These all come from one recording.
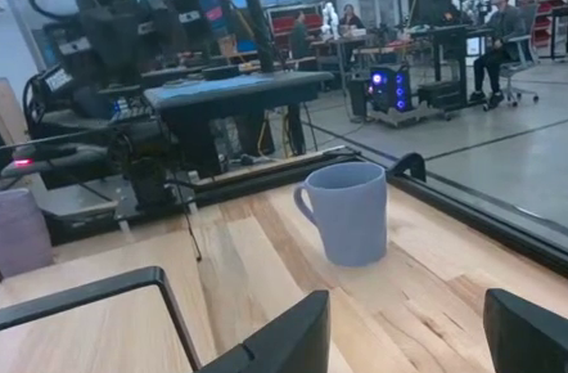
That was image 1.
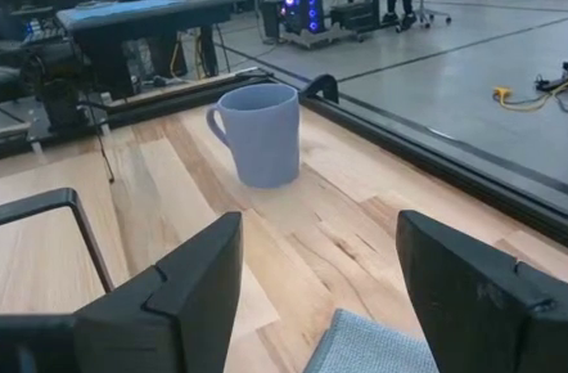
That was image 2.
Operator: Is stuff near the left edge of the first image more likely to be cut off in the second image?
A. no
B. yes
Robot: B
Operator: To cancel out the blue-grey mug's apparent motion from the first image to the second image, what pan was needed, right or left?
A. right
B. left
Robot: B
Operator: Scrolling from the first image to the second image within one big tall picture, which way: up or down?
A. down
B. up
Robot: A
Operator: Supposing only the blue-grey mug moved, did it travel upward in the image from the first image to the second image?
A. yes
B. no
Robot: A
